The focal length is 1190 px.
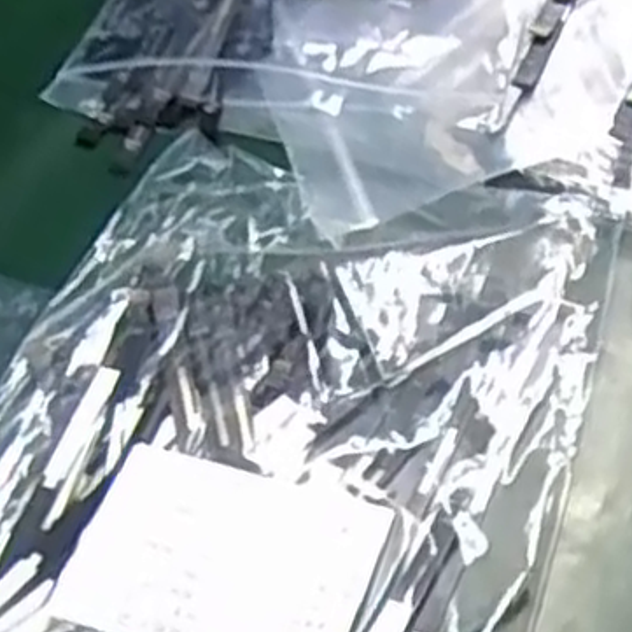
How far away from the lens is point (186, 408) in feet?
1.056

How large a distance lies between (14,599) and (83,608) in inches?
0.83

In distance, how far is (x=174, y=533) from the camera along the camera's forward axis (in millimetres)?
297

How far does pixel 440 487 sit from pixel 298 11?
8.08 inches

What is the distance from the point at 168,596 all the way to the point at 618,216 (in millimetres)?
171

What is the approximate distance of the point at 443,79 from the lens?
0.387 metres

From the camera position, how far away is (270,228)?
0.369m

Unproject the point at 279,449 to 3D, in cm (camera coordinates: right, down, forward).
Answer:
(-0.9, 3.5, 31.3)

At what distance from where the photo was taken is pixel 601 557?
0.958 ft

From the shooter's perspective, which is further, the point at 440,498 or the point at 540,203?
the point at 540,203

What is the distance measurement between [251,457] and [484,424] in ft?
0.202

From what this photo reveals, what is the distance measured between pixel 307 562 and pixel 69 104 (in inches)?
7.96

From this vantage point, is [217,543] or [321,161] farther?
[321,161]

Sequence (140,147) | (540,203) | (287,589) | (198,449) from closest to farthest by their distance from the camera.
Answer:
(287,589), (198,449), (540,203), (140,147)

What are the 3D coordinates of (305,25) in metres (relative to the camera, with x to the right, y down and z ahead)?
(-0.004, -0.104, 0.426)

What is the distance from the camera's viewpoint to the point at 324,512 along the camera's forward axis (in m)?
0.300

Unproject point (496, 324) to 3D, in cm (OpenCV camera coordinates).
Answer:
(5.0, 0.2, 32.7)

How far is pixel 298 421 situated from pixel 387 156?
0.105 metres

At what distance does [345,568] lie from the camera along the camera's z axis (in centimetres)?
28.8

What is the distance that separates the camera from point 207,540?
29.6 cm

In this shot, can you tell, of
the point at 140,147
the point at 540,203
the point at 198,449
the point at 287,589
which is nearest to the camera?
the point at 287,589

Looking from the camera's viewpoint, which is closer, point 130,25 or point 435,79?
point 435,79

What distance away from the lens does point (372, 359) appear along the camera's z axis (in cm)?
32.2
